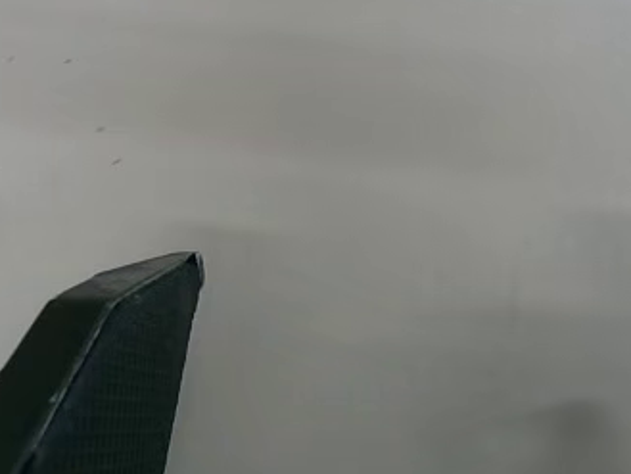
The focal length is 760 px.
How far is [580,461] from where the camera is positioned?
102mm

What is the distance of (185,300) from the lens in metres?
0.097

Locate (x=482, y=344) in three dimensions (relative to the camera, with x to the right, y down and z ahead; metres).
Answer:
(0.026, 0.017, 0.114)

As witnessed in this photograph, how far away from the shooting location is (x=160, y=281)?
0.089 meters

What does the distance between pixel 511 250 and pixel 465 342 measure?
0.020 meters

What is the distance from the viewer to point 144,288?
84mm

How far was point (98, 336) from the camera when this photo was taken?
2.84 inches

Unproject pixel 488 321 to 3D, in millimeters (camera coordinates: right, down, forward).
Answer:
(27, 13, 116)

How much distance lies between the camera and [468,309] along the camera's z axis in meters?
0.118

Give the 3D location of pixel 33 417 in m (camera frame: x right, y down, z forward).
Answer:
(-0.023, 0.015, 0.064)

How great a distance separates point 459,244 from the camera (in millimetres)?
126

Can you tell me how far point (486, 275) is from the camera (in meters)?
0.122

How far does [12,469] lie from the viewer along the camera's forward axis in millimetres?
60
